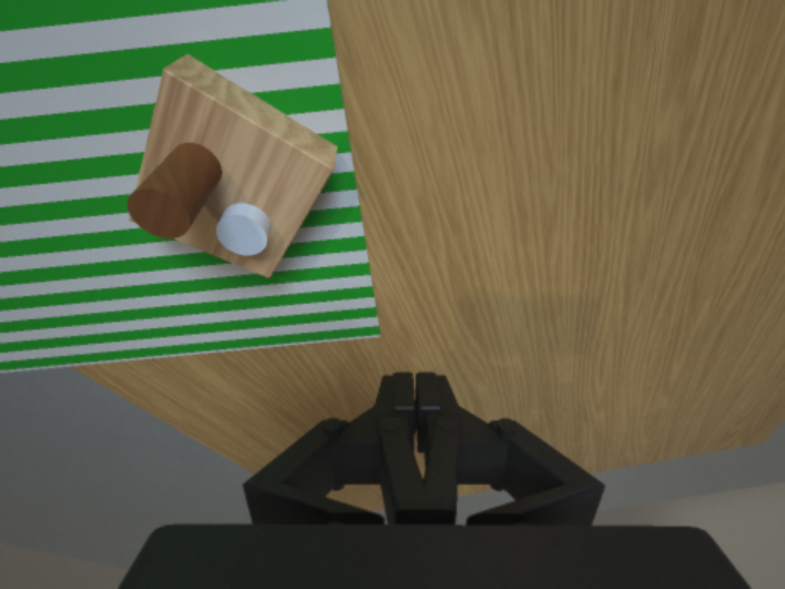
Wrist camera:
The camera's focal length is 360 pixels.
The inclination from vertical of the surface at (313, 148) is 1 degree.
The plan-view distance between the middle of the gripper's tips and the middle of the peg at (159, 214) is 87 millimetres.
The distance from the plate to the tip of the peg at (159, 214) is 32 millimetres.
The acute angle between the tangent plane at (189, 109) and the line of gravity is 90 degrees.
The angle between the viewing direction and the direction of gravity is 44 degrees.
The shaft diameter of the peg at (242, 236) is 18 millimetres.
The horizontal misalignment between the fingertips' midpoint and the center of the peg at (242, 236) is 66 millimetres.
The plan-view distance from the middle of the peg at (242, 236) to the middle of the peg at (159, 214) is 26 millimetres.
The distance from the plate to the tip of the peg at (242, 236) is 8 millimetres.
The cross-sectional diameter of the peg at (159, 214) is 16 millimetres.
